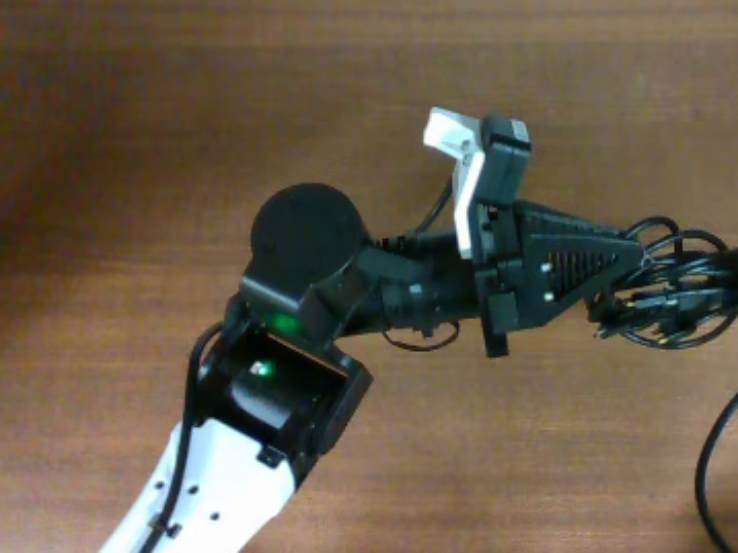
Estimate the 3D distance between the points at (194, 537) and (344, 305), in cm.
13.8
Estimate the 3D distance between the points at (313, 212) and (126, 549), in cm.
18.9
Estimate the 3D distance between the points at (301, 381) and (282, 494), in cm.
6.2
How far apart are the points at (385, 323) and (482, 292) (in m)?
0.071
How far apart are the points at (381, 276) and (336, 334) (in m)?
0.047
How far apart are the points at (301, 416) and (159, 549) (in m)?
0.095
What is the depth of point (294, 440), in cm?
50.1
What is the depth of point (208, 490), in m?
0.482
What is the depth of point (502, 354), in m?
0.539
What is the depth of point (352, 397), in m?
0.539
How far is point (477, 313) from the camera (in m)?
0.556
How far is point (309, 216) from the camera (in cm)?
48.0
